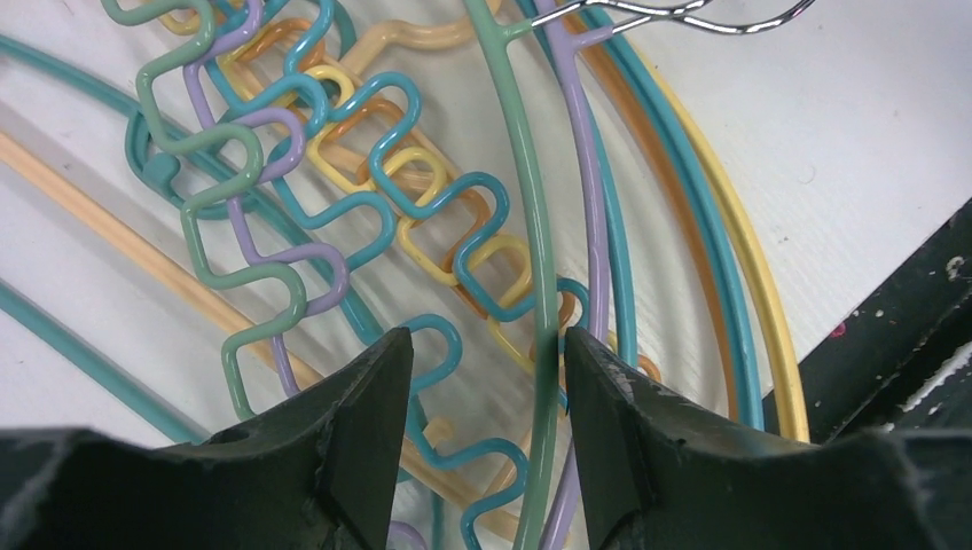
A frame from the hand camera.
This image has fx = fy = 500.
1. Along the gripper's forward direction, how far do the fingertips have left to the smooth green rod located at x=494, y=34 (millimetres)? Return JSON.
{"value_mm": 90}
